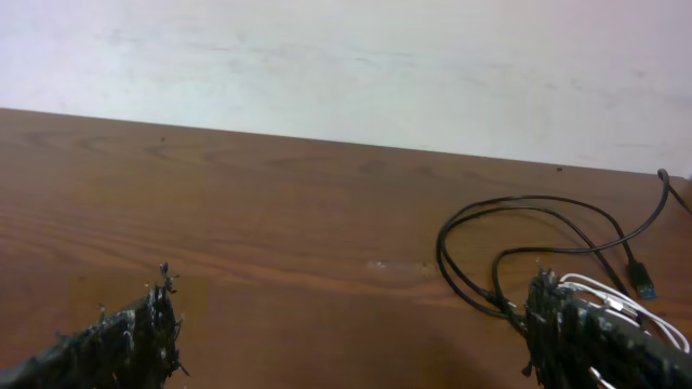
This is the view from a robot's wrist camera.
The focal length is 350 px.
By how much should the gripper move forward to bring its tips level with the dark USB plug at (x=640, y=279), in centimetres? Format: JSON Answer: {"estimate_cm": 21.6}
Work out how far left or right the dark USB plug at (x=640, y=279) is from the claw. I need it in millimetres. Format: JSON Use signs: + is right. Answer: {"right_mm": 301}
